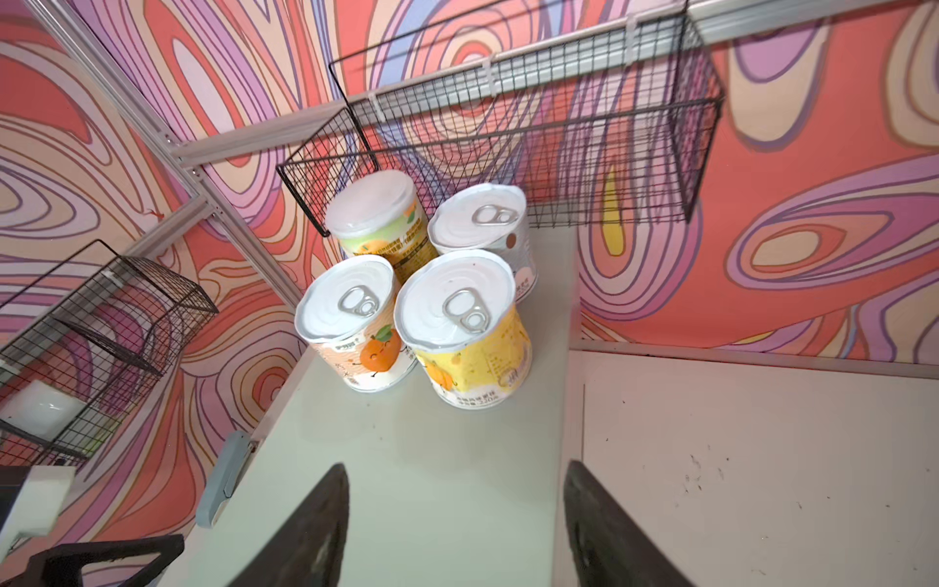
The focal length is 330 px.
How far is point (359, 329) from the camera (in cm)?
20.5
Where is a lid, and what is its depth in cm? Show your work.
Position in the image: (455, 298)
Endpoints: (396, 329), (511, 271)
Apparent size = sqrt((511 - 396)^2 + (329 - 271)^2) = 129 px
Actual size ≈ 7.4 cm
Depth = focal length * actual size / apparent size = 330 * 7.4 / 129 = 18.9 cm
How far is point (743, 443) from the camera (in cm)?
44.5
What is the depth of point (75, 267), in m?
0.51
